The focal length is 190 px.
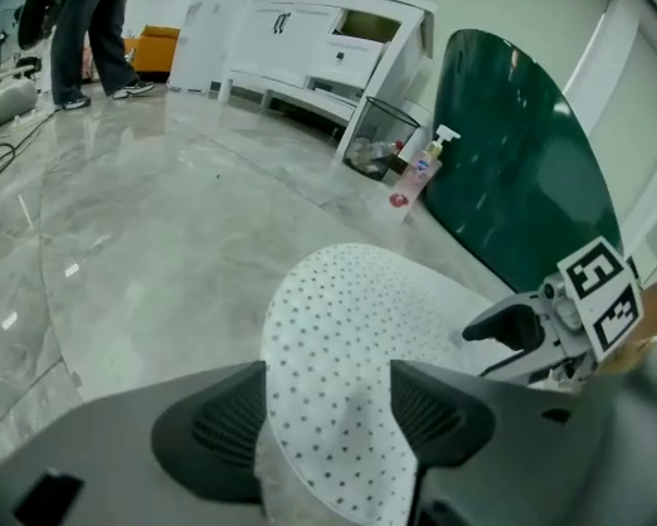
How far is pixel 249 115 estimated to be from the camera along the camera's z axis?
2.627 ft

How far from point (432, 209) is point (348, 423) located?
805 mm

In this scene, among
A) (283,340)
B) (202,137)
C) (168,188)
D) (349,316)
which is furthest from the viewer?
(202,137)

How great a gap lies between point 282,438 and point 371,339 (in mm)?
126

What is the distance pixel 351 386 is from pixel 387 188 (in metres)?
0.72

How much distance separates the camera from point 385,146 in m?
0.67

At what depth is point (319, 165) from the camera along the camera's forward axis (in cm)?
55.7

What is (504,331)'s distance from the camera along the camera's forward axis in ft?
0.59

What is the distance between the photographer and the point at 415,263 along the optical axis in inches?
13.89

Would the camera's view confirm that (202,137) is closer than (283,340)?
No

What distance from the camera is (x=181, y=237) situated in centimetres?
19.0

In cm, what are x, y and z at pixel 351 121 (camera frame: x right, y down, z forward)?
(9.6, -61.3, 71.0)

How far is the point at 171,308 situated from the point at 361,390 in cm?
18.2

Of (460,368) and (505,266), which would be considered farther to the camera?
(505,266)

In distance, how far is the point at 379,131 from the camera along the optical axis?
0.64 metres

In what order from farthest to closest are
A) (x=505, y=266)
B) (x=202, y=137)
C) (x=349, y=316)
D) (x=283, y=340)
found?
1. (x=505, y=266)
2. (x=202, y=137)
3. (x=349, y=316)
4. (x=283, y=340)

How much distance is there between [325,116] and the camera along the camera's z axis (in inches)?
41.93

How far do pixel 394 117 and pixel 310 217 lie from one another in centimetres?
59.7

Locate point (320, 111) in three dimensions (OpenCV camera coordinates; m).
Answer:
(-0.059, -0.989, 1.052)

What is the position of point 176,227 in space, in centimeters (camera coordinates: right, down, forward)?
(-18.5, -4.5, 19.6)

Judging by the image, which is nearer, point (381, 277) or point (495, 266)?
point (381, 277)

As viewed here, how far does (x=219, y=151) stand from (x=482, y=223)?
2.730 feet

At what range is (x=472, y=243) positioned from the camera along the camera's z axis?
0.61 m
